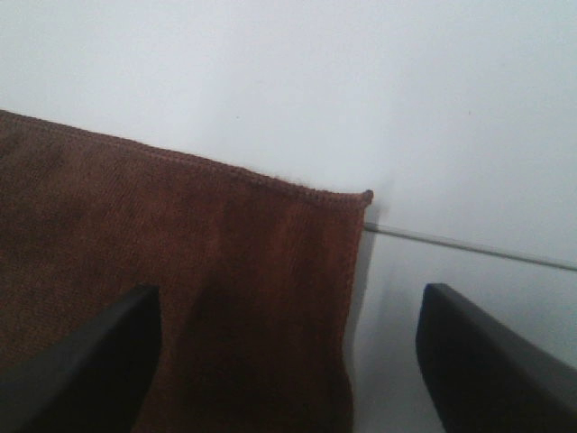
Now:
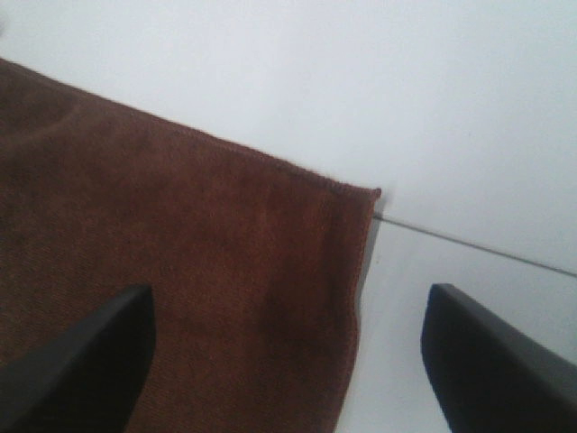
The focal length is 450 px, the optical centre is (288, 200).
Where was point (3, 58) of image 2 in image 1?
out of view
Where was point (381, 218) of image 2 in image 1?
[376, 230]
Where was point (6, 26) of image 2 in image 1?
out of view
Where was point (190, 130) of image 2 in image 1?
[120, 142]
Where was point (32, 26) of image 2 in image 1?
out of view
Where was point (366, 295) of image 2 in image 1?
[364, 340]
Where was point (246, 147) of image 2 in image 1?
[192, 156]
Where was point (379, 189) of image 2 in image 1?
[370, 192]
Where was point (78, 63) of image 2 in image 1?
out of view
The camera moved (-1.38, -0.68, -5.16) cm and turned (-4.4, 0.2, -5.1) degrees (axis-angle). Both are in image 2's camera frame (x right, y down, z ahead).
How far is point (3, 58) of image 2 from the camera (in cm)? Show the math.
Same point in image 1: out of view, so can't triangulate
Estimated depth ≈ 23.8 cm
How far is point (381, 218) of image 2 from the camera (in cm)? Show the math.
Same point in image 1: (376, 230)
Lens distortion: small
Without the rotation = (376, 230) rotated by (4.4, -0.2, 5.1) degrees = (373, 203)
Shift in y = 203 - 218 = -15 px
Pixels from centre = 203 - 200 = 3 px
Depth = (focal length · move down - pixels from centre · move ahead) / shift = (450 · (-0.68) - 3 · (-5.16)) / (-15) = (-306 - (-15.48)) / (-15) = -290.52 / (-15) = 19.4 cm
